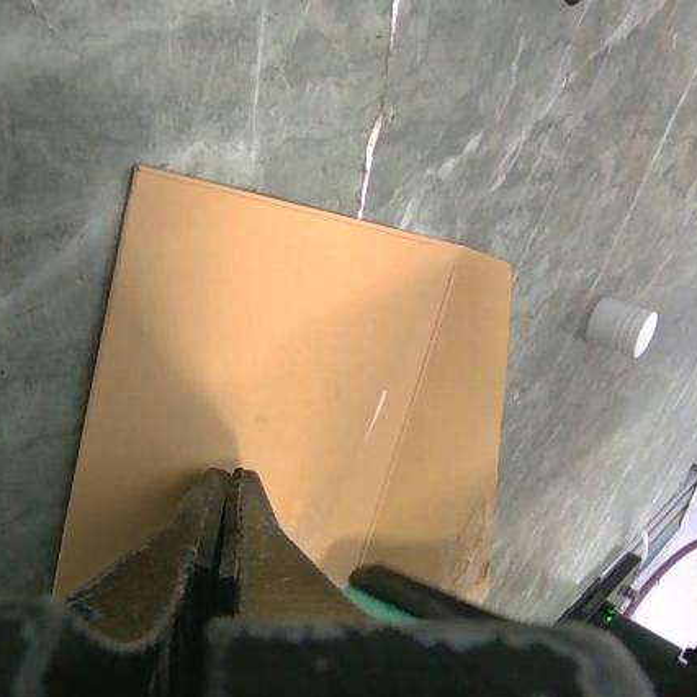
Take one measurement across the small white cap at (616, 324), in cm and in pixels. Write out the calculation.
Real size ≈ 2.4 cm
Endpoints: (592, 316), (652, 337)
Size in pixels = √((652 - 592)² + (337 - 316)²) = 64 px
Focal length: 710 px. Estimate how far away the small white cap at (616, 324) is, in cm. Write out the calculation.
Depth = focal length × real size / size in pixels = 710 × 2.4 / 64 = 26.6 cm
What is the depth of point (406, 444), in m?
0.202
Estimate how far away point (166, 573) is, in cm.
8.8
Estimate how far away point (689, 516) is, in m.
0.747
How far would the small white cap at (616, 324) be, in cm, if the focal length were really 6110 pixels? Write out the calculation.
Depth = focal length × real size / size in pixels = 6110 × 2.4 / 64 = 229.1 cm
